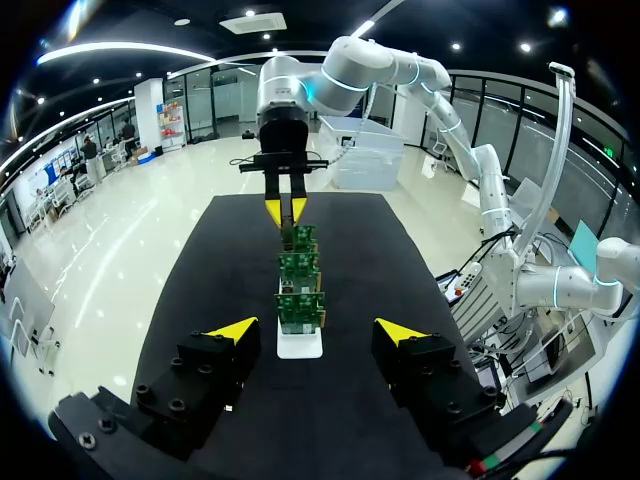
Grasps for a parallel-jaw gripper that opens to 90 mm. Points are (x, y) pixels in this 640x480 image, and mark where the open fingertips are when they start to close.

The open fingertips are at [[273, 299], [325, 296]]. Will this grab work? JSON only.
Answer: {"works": true}

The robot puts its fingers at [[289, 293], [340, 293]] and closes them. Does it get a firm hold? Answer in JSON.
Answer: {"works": false, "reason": "finger_hits_object"}

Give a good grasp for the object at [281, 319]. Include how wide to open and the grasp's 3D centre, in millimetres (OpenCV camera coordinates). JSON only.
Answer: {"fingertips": [[272, 306], [327, 301]], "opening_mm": 77, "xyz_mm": [-30, 85, 284]}

